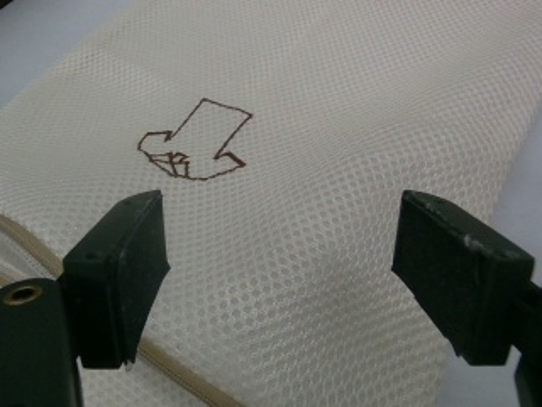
From the viewpoint of this shot, is the point at x=258, y=214 under 4.9 inches away? Write 1 for yes and 0 for no.

0

How much farther off is the point at x=424, y=55 than the point at x=0, y=219?

Roughly 2.3 inches.

how far away is the point at x=234, y=90 from the camera in this shot

Roughly 8.9 inches.

I'd like to know which is nearer the camera: the point at x=270, y=379 or the point at x=520, y=99.

The point at x=270, y=379.

